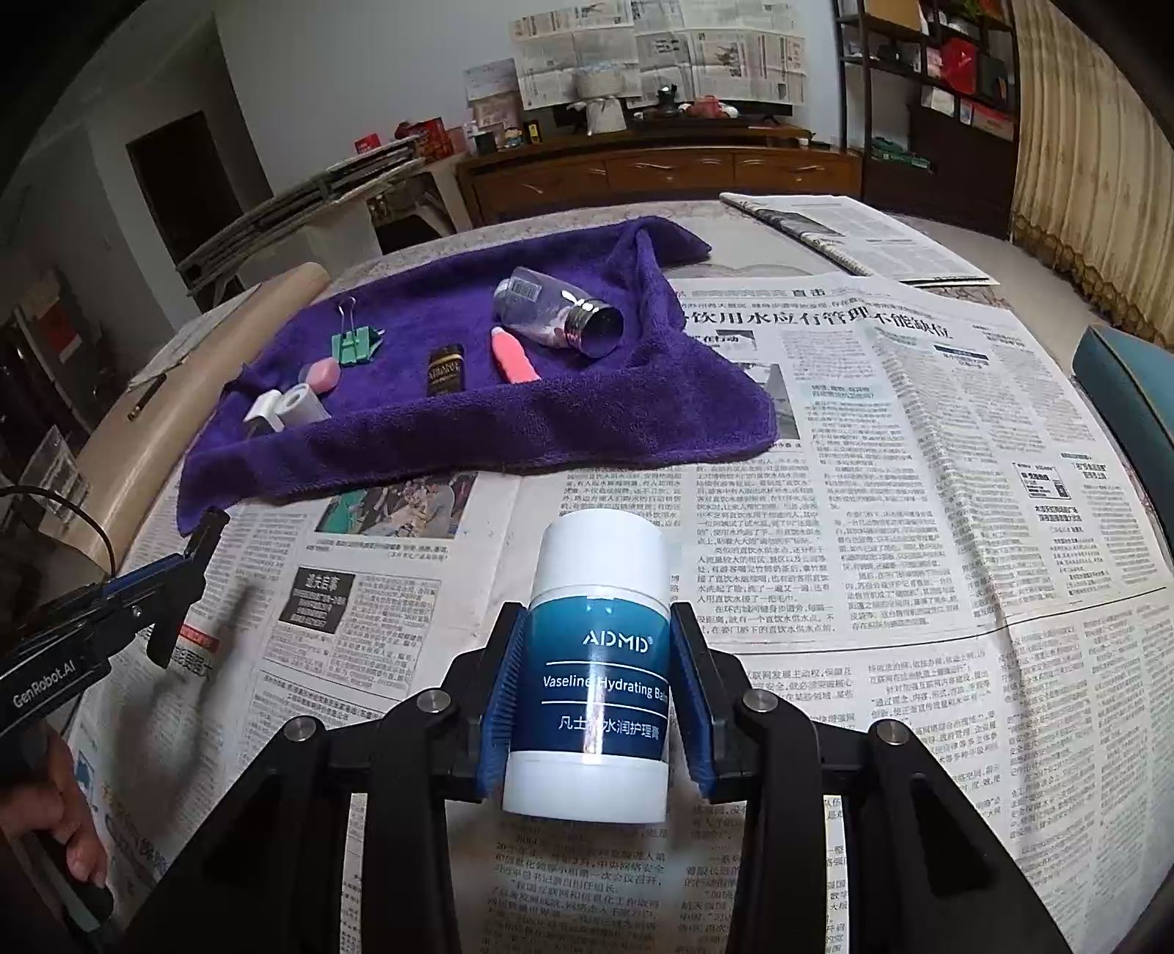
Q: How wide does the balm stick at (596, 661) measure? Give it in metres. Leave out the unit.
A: 0.033
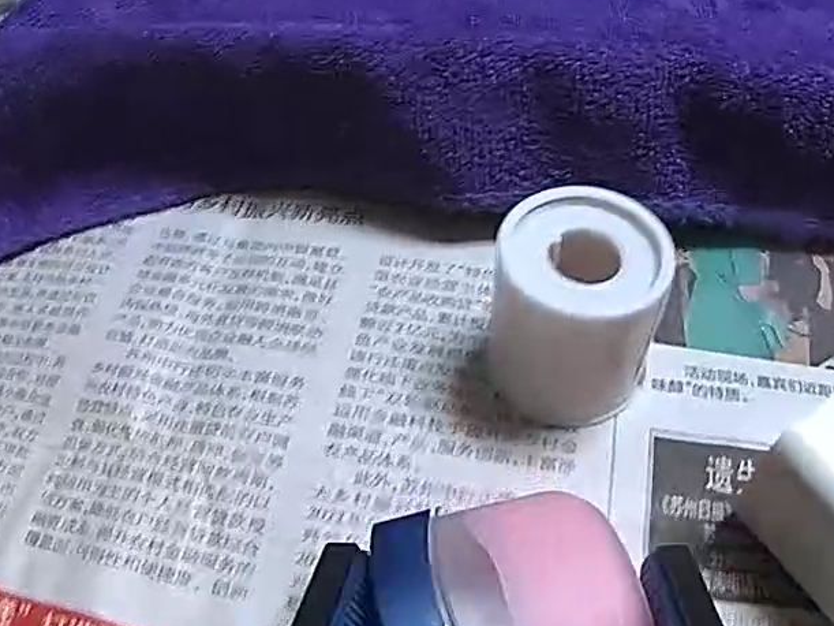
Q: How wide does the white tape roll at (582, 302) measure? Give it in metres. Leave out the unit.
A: 0.027
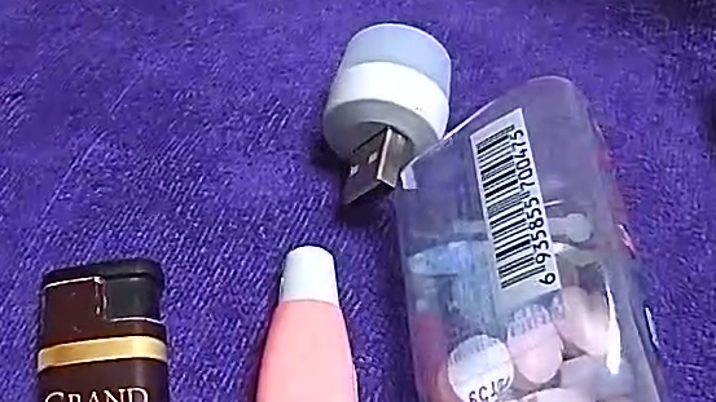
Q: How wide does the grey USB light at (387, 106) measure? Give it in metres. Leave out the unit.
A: 0.023
